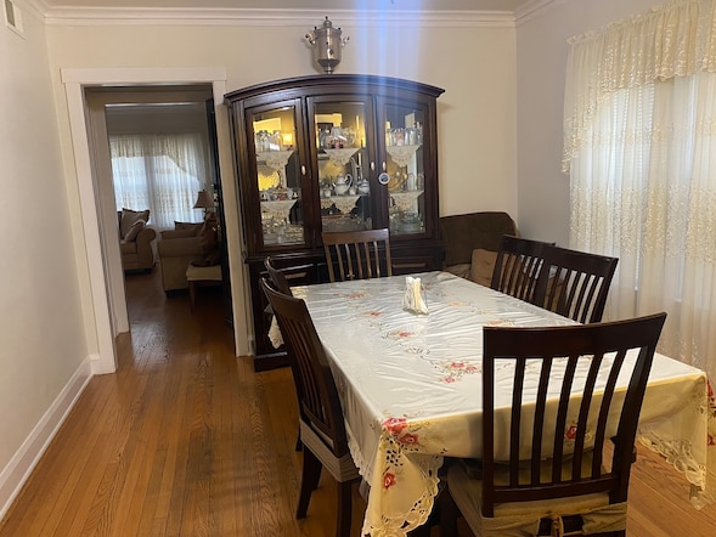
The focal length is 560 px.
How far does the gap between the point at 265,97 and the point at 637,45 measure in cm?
216

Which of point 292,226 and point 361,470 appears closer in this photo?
point 361,470

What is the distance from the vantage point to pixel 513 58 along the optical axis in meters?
4.34

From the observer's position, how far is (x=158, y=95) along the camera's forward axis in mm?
4896

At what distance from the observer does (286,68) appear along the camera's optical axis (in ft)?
13.0

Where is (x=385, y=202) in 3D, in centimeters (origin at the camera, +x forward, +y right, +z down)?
(388, 19, -46)

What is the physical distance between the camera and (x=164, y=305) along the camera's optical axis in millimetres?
6121

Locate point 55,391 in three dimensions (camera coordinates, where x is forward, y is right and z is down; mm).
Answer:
(3152, -1681, 686)

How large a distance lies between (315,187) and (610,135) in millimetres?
1825

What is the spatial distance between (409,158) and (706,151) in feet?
6.23

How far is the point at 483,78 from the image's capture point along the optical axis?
432 centimetres

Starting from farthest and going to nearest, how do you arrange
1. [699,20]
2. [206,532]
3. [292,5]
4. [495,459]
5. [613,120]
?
1. [292,5]
2. [613,120]
3. [699,20]
4. [206,532]
5. [495,459]

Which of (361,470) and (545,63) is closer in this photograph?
(361,470)

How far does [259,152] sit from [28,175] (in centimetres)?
133

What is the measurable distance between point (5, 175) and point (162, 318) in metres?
2.93

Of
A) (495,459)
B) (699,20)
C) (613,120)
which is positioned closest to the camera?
(495,459)

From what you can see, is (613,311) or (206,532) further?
(613,311)

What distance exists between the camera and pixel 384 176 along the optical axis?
152 inches

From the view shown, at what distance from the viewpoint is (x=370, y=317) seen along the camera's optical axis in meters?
2.25

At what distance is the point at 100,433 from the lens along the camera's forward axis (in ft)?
9.86

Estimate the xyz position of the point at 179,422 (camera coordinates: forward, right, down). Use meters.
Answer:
(3.07, -0.97, 0.84)

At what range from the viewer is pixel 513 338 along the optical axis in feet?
4.02

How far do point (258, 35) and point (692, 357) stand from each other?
10.9 ft
